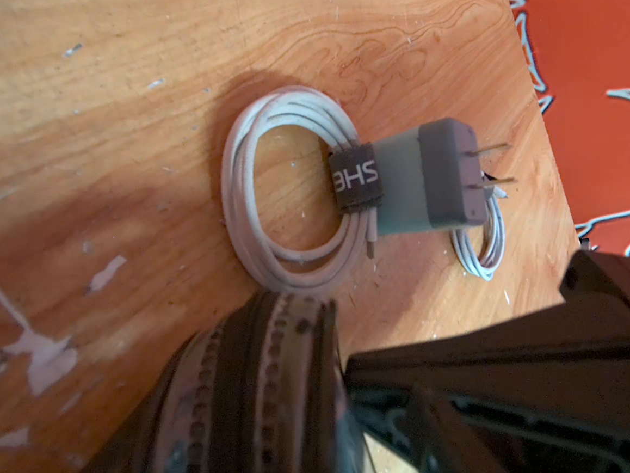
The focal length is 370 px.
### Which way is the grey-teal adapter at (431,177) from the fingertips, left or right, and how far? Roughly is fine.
Right 6 cm.

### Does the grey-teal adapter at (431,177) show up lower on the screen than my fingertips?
No.

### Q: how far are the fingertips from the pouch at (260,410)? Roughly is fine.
3 cm.

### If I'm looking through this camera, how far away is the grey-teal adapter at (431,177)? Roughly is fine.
15 cm.

